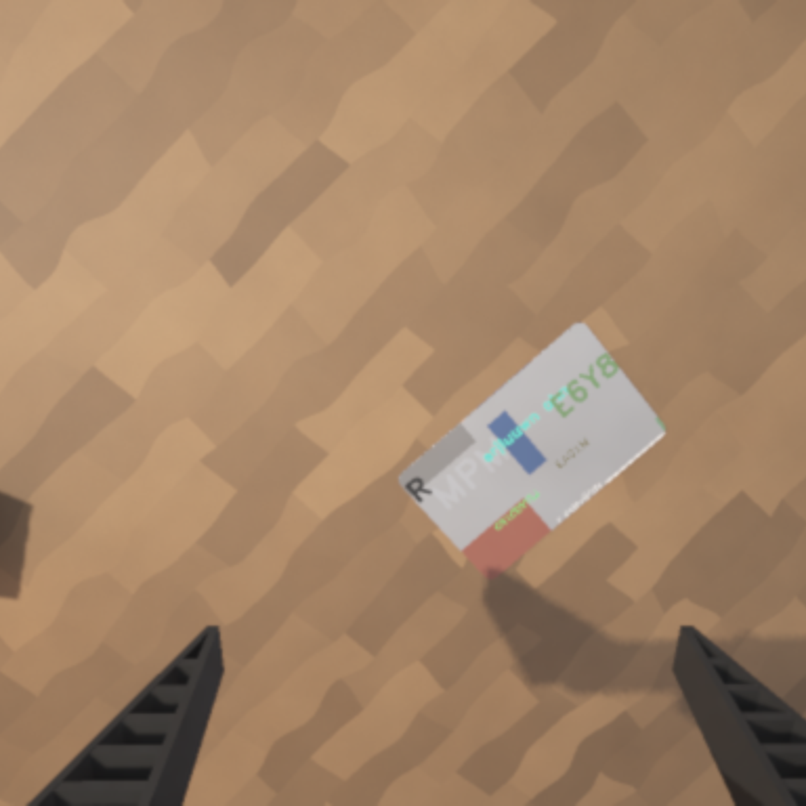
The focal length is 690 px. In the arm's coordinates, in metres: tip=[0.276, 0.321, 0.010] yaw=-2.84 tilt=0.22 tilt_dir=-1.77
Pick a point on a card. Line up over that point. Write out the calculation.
Card: pixel (534, 452)
Where the gripper would land: (400, 497)
Error right in the image ~ 0.048 m
Error up in the image ~ 0.016 m
Image right, in the arm's axes = (cos(yaw), sin(yaw)) = (cos(-2.84), sin(-2.84)) = (-0.955, -0.297)
Image up, in the arm's axes = (-sin(yaw), cos(yaw)) = (0.297, -0.955)
Move = error right * image right + error up * image up = 0.048 * (-0.955, -0.297) + 0.016 * (0.297, -0.955) = (-0.041, -0.030) m
New position = tip + move = (0.276, 0.321) + (-0.041, -0.030) = (0.235, 0.291) m
Length of the move = sqrt((-0.041)**2 + (-0.030)**2) = 0.051 m
Lined up already (within 0.02 m)? 0.051 >= 0.02, so no
